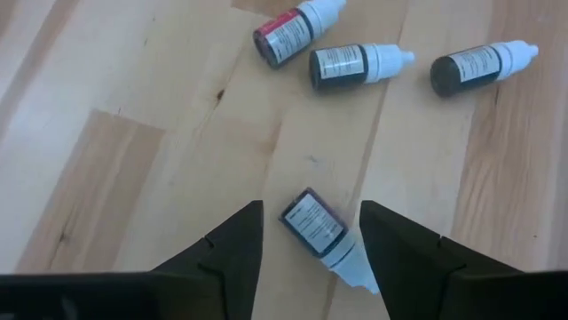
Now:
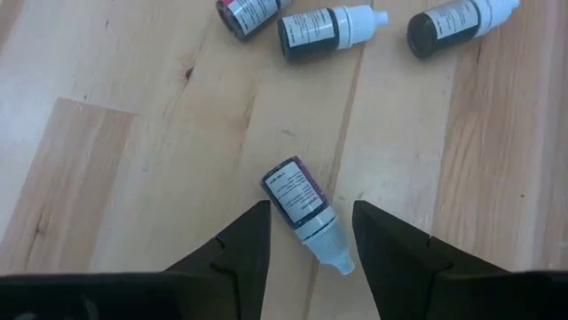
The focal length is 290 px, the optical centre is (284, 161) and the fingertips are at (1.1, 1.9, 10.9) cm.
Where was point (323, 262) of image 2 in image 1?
[351, 285]
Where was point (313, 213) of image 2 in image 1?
[336, 241]
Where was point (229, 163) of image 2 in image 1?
[253, 184]
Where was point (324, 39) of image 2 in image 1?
[354, 74]
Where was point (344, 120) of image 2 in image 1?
[367, 151]
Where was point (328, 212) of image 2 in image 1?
[349, 240]
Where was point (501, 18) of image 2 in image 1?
[521, 65]
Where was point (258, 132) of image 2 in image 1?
[284, 156]
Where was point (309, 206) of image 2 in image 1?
[330, 234]
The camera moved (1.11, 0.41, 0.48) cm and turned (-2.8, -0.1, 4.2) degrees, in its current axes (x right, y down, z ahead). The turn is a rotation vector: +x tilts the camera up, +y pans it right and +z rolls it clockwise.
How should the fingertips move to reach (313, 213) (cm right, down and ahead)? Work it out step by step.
In image 1: (336, 241)
Lens distortion: small
Without the rotation = (336, 241) rotated by (2.8, 0.1, -4.2) degrees = (341, 222)
Disparity in x = 341 − 313 = 28 px
Pixels from centre = 341 − 284 = 57 px
Depth = (focal length × move right − pixels from centre × move ahead) ÷ disparity = (290 × 1.11 − 57 × 0.48) ÷ 28 = (321.9 − 27.36) ÷ 28 = 294.54 ÷ 28 = 10.5 cm
Right of the camera = (x − centre x) × depth ÷ focal length = (313 − 284) × 10.5 ÷ 290 = 1.1 cm
Down from the camera = (y − centre y) × depth ÷ focal length = (213 − 161) × 10.5 ÷ 290 = 1.9 cm
From the fingertips = (right, down, depth) − fingertips = (1.1, 1.9, 10.5) − (1.1, 1.9, 10.9) = (0.0, 0.0, -0.4) cm
Between the fingers? yes
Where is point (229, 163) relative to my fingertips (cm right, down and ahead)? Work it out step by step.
In image 1: (253, 184)
Lens distortion: small
Without the rotation = (253, 184) rotated by (2.8, 0.1, -4.2) degrees = (255, 172)
Disparity in x = 255 − 229 = 26 px
Pixels from centre = 255 − 284 = -29 px
Depth = (focal length × move right − pixels from centre × move ahead) ÷ disparity = (290 × 1.11 − (-29) × 0.48) ÷ 26 = (321.9 − (-13.92)) ÷ 26 = 335.82 ÷ 26 = 12.9 cm
Right of the camera = (x − centre x) × depth ÷ focal length = (229 − 284) × 12.9 ÷ 290 = -2.4 cm
Down from the camera = (y − centre y) × depth ÷ focal length = (163 − 161) × 12.9 ÷ 290 = 0.1 cm
From the fingertips = (right, down, depth) − fingertips = (-2.4, 0.1, 12.9) − (1.1, 1.9, 10.9) = (-3.5, -1.8, 2.0) cm
Between the fingers? no
